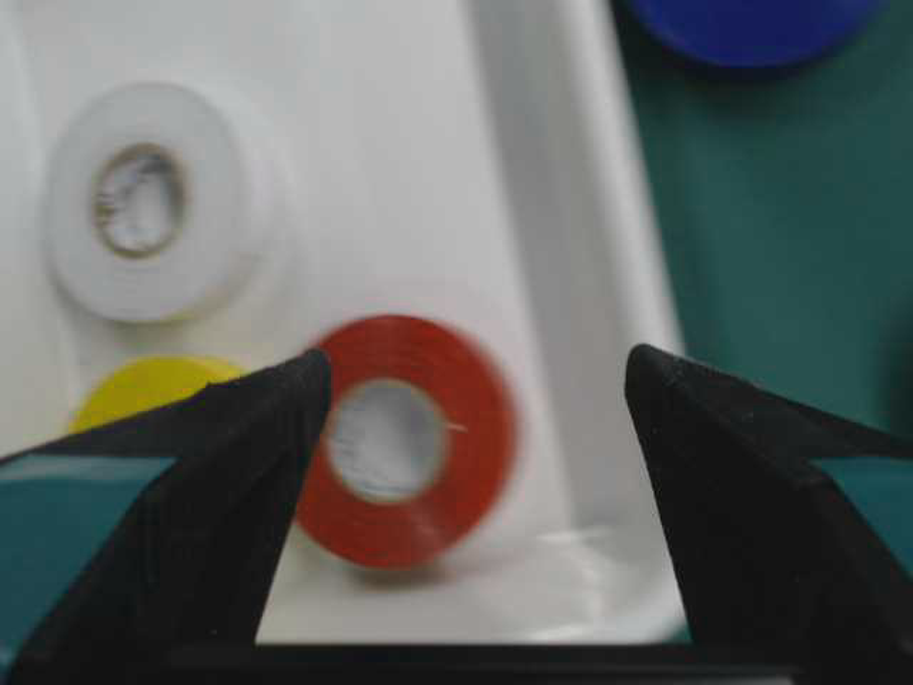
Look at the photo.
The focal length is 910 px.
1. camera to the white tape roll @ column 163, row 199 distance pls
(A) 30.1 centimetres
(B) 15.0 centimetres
(A) 30.1 centimetres
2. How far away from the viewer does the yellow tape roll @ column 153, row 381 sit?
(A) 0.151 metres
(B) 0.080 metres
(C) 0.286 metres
(C) 0.286 metres
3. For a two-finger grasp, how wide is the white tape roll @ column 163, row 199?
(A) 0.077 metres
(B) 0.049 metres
(A) 0.077 metres
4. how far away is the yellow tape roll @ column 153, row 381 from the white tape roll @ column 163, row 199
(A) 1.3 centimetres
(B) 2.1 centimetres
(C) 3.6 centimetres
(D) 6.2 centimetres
(D) 6.2 centimetres
